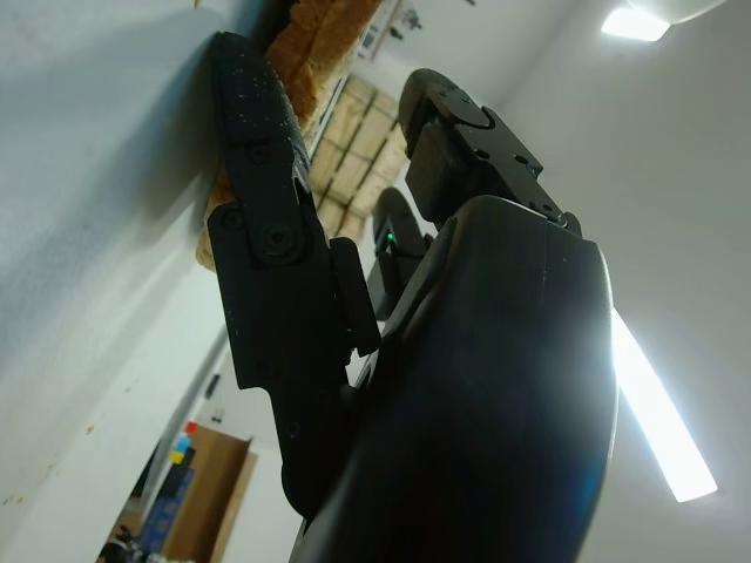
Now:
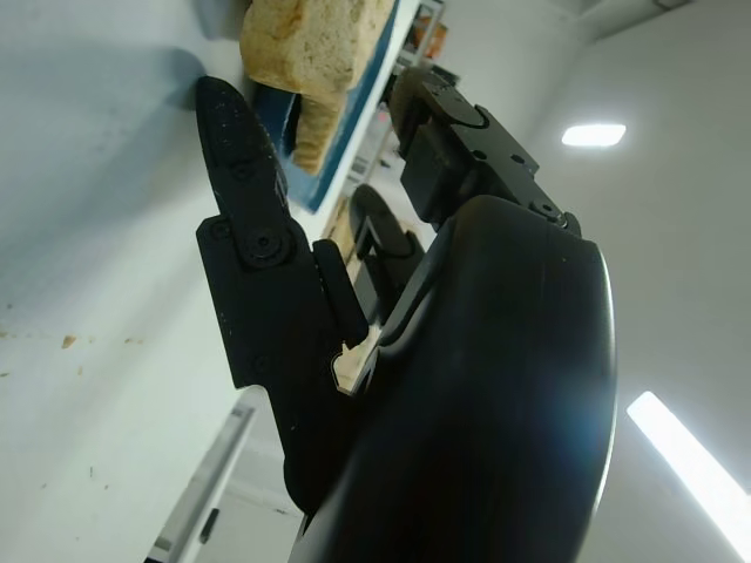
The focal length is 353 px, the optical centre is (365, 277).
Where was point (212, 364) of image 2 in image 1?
[196, 330]
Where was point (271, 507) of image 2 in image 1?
hidden
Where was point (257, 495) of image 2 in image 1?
hidden
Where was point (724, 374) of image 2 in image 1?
[686, 301]
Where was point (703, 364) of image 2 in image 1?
[670, 289]
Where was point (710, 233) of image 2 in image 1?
[720, 162]
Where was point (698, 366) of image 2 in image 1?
[665, 291]
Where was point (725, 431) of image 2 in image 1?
[671, 350]
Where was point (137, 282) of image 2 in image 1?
[124, 365]
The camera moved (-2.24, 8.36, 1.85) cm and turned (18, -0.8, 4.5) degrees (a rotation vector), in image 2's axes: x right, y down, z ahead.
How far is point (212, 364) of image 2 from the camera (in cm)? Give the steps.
Same point in image 1: (196, 330)
Lens distortion: small
With the camera's turn undone = (196, 330) rotated by (-18, 0.8, -4.5) degrees = (193, 467)
Parallax in y = 467 - 364 = 103 px
Pixels from centre = 467 - 277 = 190 px
Depth = (focal length · move down - pixels from centre · move ahead) / parallax = (353 · 8.36 - 190 · 1.85) / 103 = (2951.08 - 351.5) / 103 = 2599.58 / 103 = 25.2 cm
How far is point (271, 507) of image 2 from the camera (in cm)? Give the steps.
Same point in image 1: hidden, so can't triangulate
Estimated depth ≈ 273.8 cm
